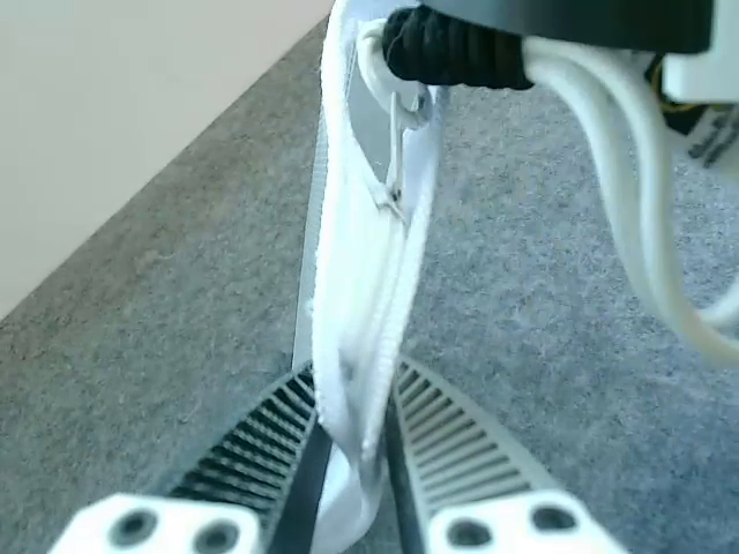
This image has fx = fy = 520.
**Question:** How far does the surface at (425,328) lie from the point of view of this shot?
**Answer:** 31cm

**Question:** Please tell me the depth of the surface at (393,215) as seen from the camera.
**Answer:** 12cm

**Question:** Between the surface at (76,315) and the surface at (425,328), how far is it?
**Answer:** 29cm

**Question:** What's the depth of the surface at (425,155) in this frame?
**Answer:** 12cm

